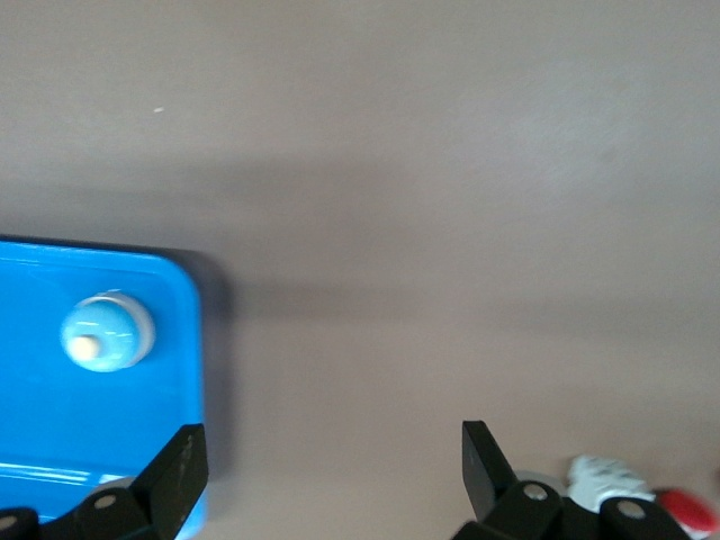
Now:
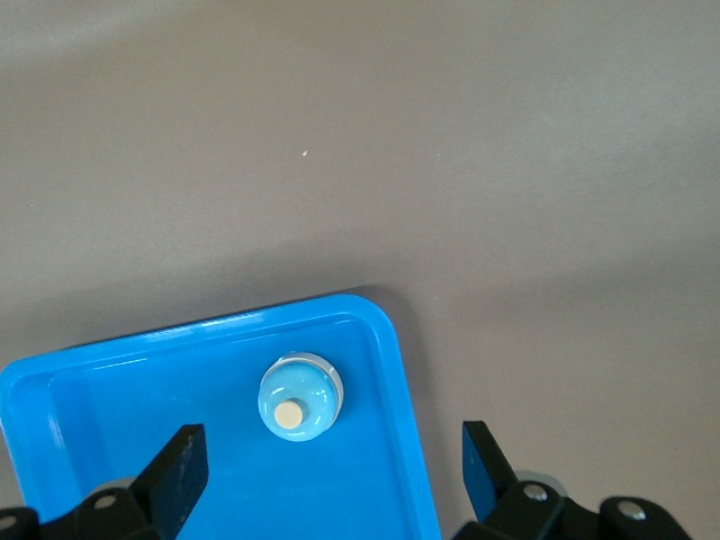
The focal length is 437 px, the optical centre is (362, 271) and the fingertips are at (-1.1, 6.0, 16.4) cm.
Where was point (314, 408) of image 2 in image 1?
[112, 349]
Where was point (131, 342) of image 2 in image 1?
out of view
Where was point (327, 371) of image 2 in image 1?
[140, 318]
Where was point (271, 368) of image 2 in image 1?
[86, 300]
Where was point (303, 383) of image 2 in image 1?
[106, 324]
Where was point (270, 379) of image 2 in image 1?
[76, 311]
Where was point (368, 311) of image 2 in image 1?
[176, 277]
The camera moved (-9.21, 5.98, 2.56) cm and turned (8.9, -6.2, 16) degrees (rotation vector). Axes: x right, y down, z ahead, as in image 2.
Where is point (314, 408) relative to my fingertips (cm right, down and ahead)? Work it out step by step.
In image 1: (112, 349)
Lens distortion: small
Corrected for the turn = (112, 349) rotated by (-8.9, 6.2, -16) degrees = (200, 476)
Parallax in x = 200 − 314 = -114 px
Pixels from centre = 200 − 362 = -162 px
Depth = (focal length × move right − pixels from centre × move ahead) / parallax = (437 × (-9.21) − (-162) × 2.56) / (-114) = (-4024.77 − (-414.72)) / (-114) = -3610.05 / (-114) = 31.7 cm
Right of the camera = (x − centre x) × depth / focal length = (314 − 362) × 31.7 / 437 = -3.5 cm
Down from the camera = (y − centre y) × depth / focal length = (408 − 271) × 31.7 / 437 = 9.9 cm
Offset = (right, down, depth) − fingertips = (-3.5, 9.9, 31.7) − (-1.1, 6.0, 16.4) = (-2.4, 3.9, 15.3) cm
Between the fingers? no
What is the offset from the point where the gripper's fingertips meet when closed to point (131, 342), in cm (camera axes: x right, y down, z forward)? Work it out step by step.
In image 1: out of view, so can't triangulate
Estimated depth ≈ 32.5 cm
Right of the camera ≈ -17.4 cm
Down from the camera ≈ 5.3 cm
Offset = (right, down, depth) − fingertips = (-17.4, 5.3, 32.5) − (-1.1, 6.0, 16.4) = (-16.3, -0.7, 16.1) cm
Between the fingers? no
